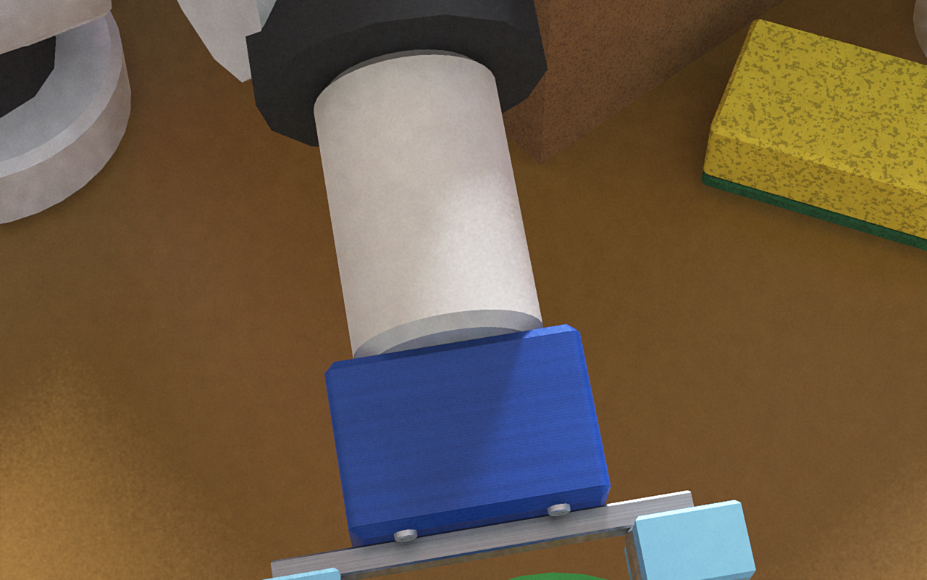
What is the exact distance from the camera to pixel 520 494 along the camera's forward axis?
1.393 ft

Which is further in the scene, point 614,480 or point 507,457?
point 614,480

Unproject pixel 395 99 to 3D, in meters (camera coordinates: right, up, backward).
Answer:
(-0.016, 0.043, -0.446)

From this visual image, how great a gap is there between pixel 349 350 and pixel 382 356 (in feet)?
0.971

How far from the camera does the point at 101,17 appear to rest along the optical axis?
781 mm

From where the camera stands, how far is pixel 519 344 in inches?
17.17

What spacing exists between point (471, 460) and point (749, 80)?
375 mm

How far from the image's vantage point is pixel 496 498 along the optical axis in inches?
16.71

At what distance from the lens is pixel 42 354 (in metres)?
0.729

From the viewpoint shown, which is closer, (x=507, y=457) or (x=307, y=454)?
(x=507, y=457)

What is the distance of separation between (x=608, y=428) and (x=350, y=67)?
0.945 feet

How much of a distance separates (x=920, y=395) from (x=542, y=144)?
0.176 m

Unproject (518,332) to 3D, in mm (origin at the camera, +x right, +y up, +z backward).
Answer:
(12, -10, -440)

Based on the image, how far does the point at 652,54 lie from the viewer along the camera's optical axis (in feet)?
2.588

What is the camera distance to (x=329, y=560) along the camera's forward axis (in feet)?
1.405

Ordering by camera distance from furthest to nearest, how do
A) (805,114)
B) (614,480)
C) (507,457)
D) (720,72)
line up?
(720,72) > (805,114) > (614,480) > (507,457)

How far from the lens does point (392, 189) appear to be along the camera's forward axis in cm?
43.9

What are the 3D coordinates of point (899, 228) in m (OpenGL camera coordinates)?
(0.169, 0.024, -0.755)

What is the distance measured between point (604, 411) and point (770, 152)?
0.399ft

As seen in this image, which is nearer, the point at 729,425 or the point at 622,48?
the point at 729,425

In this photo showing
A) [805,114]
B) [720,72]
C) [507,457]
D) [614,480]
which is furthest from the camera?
[720,72]

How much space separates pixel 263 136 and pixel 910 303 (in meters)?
0.265

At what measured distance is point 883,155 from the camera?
744 mm
